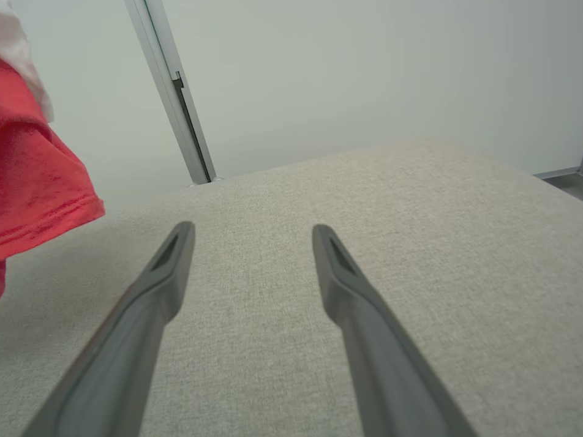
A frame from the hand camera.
Estimate, in the real 3D scene, the distance from the surface at column 168, row 417 to the surface at column 308, row 91. Report lengths in mm. Reply in plain English.
Answer:
Best guess: 649 mm.
Is it the surface at column 168, row 417 or the surface at column 262, row 174 that's farther from the camera? Reply in plain English.
Answer:
The surface at column 262, row 174 is deeper.
Farther one, the surface at column 324, row 131 or the surface at column 447, row 147? Reply in plain English.
Answer:
Probably the surface at column 324, row 131.
